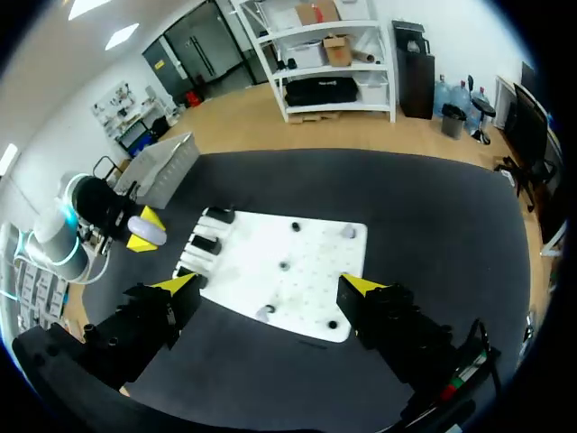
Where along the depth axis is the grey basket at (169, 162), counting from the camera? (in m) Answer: Depth: 0.433 m.
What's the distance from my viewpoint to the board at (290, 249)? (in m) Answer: Roughly 0.263 m from the viewpoint.
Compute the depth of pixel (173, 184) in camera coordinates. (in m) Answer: The camera is 0.464 m from pixel (173, 184).
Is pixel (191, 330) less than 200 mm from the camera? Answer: no
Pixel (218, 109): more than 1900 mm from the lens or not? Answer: yes
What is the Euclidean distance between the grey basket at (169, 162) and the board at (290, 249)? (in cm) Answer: 38.8 cm
